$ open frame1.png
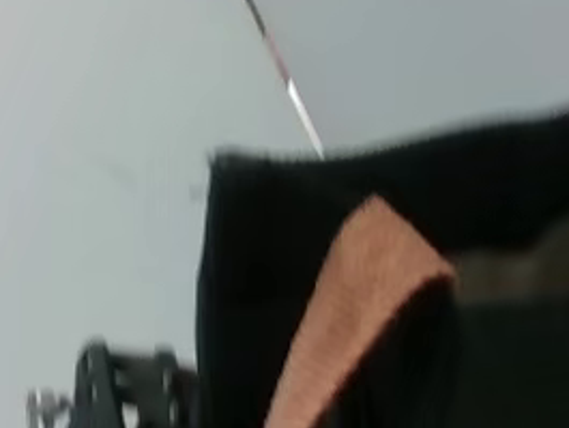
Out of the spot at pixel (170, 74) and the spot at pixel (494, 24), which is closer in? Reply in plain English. The spot at pixel (494, 24), I think.
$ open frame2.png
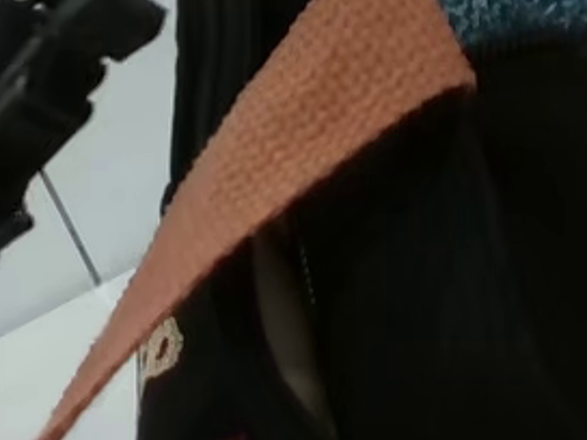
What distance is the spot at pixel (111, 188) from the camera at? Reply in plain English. About 85.5 centimetres.
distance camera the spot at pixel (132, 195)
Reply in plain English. Depth: 86.1 centimetres.
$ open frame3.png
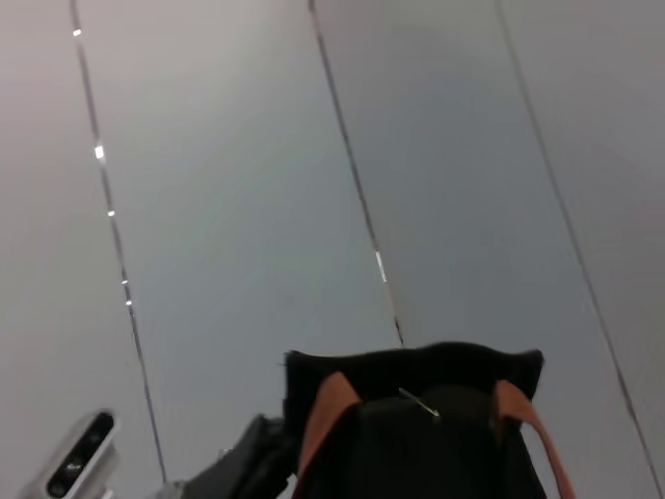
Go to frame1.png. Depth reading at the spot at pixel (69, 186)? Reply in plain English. It's 97.2 centimetres away.
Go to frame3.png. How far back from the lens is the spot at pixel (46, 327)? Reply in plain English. 83.3 centimetres.
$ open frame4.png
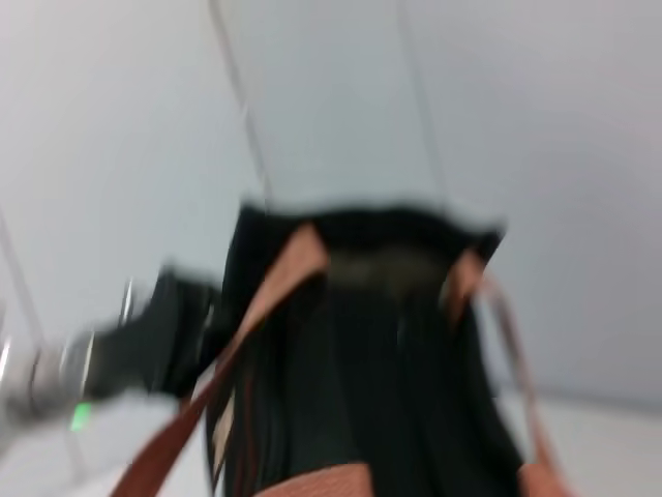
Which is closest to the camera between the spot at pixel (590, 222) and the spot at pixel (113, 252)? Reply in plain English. Going with the spot at pixel (590, 222).
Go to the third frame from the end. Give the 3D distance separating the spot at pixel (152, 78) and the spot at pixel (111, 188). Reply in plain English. roughly 7.7 centimetres
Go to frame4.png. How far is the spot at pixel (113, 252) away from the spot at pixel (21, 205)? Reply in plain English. Somewhere around 13.8 centimetres.
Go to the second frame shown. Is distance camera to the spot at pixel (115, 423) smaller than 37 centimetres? No
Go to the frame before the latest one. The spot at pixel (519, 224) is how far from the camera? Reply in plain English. Somewhere near 85.6 centimetres.
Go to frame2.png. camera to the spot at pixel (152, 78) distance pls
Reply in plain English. Its depth is about 84.6 centimetres.
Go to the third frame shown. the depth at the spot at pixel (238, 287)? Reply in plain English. Maybe 93.3 centimetres.
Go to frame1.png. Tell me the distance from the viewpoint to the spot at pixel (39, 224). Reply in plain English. Looks like 95.9 centimetres.
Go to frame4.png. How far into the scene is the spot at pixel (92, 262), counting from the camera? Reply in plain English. About 92.2 centimetres from the camera.
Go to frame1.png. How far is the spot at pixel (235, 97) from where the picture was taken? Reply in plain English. That's 103.3 centimetres.
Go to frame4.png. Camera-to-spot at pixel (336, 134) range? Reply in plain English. Approximately 90.5 centimetres.
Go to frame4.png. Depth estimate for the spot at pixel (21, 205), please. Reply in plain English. It's 87.1 centimetres away.
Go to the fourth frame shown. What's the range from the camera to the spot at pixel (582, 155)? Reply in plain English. It's about 64.1 centimetres away.
